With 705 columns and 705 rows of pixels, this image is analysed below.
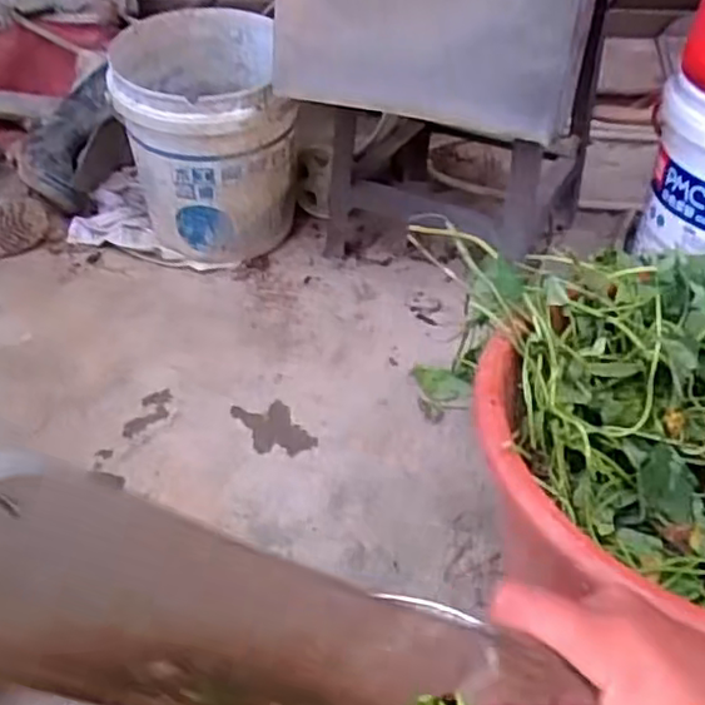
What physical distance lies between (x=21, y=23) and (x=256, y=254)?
655 millimetres

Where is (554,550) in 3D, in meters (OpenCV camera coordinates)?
(0.160, 0.157, 0.623)

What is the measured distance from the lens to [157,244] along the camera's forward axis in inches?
49.88

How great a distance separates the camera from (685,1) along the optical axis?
73.02 inches

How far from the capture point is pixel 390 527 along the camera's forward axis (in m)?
0.92

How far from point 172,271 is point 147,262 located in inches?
1.81

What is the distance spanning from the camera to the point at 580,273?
0.85m

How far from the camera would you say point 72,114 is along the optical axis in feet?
4.61

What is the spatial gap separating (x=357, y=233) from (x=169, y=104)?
1.460 feet

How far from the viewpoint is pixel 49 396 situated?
1.03m

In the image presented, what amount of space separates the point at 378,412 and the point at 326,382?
0.09 metres

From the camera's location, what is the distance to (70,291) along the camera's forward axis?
1.19 metres

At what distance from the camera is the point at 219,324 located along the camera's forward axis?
1.16 m

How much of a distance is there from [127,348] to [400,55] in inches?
21.40

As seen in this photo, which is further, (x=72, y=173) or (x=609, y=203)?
(x=609, y=203)

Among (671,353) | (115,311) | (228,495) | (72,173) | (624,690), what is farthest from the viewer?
(72,173)

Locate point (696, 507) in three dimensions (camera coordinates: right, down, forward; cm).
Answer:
(39.6, 17.9, 90.3)

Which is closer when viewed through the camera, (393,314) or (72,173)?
(393,314)

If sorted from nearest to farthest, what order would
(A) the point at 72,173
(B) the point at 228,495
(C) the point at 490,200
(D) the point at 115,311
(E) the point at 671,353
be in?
1. (E) the point at 671,353
2. (B) the point at 228,495
3. (D) the point at 115,311
4. (A) the point at 72,173
5. (C) the point at 490,200

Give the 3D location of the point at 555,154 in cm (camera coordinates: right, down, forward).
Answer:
(34.5, -33.7, 133.6)

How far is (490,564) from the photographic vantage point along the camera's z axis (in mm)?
874

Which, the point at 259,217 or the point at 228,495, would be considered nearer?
the point at 228,495

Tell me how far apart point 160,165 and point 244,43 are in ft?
0.80
